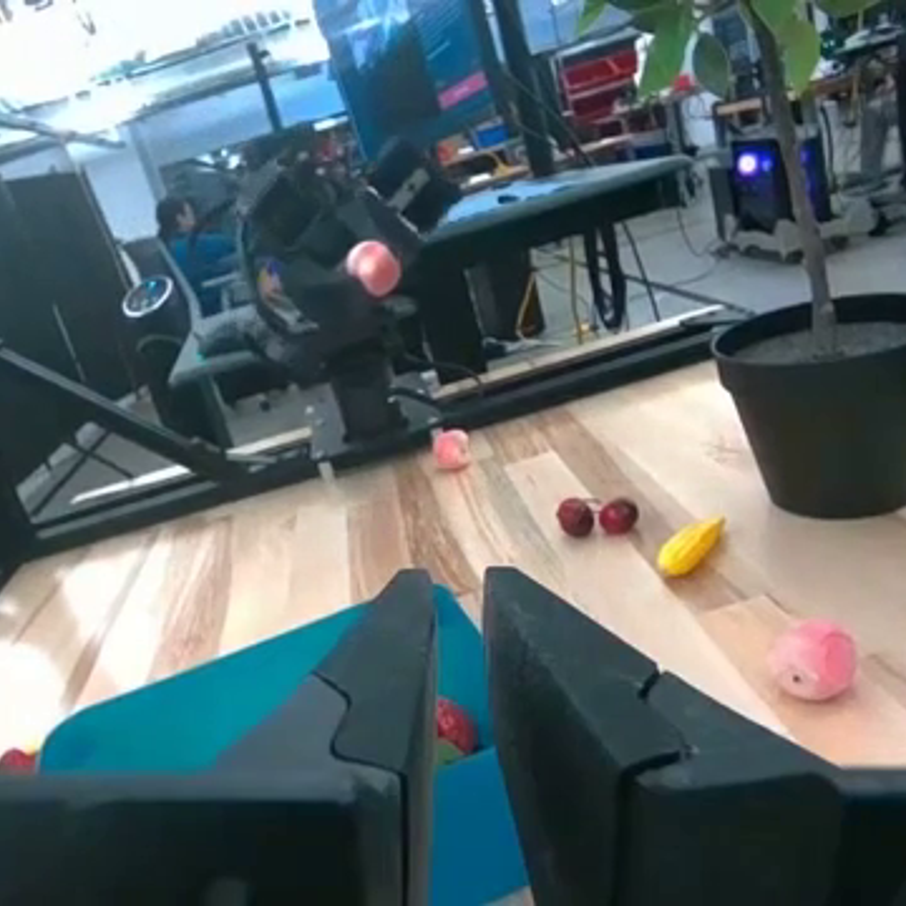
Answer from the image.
Horizontally, the red cherry near [575, 519] is offset from the gripper to the right.
The gripper's remaining advance to be level with the red cherry near [575, 519] is 370 mm.
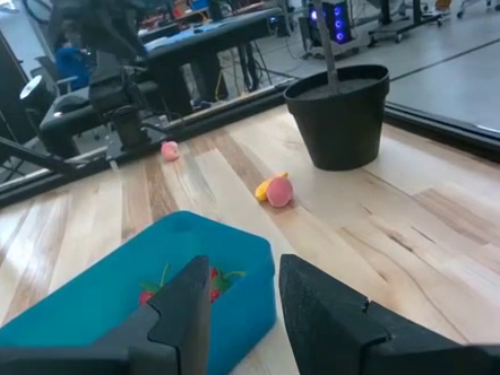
Horizontally, the plant pot near [338, 119] is offset from the gripper to the right.
The gripper's remaining advance to be level with the plant pot near [338, 119] is 321 mm.
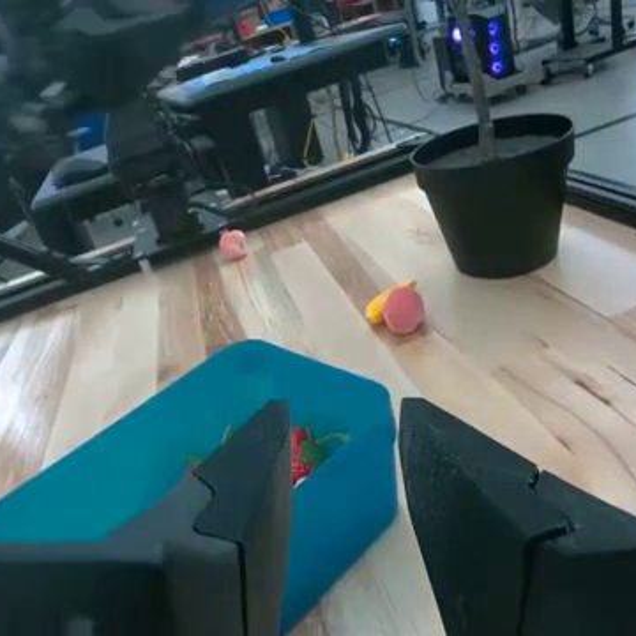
Horizontally, the plant pot near [495, 196] is offset from the gripper to the right.
The gripper's remaining advance to be level with the plant pot near [495, 196] is 320 mm.
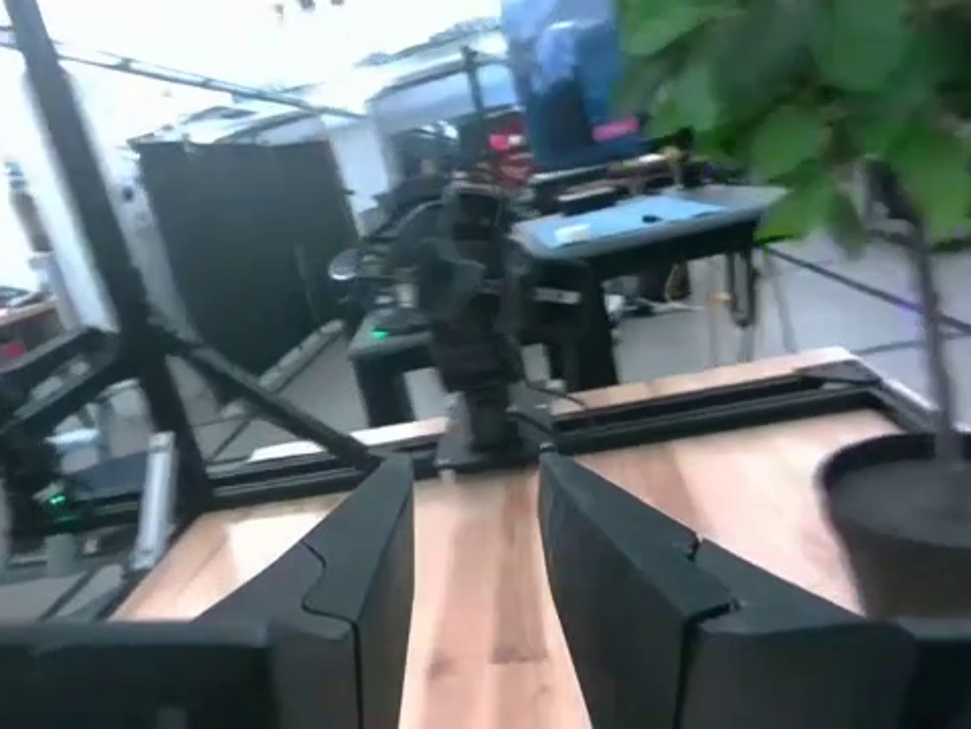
Horizontally, the plant pot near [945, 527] is offset from the gripper to the right.
The gripper's remaining advance to be level with the plant pot is 183 mm.
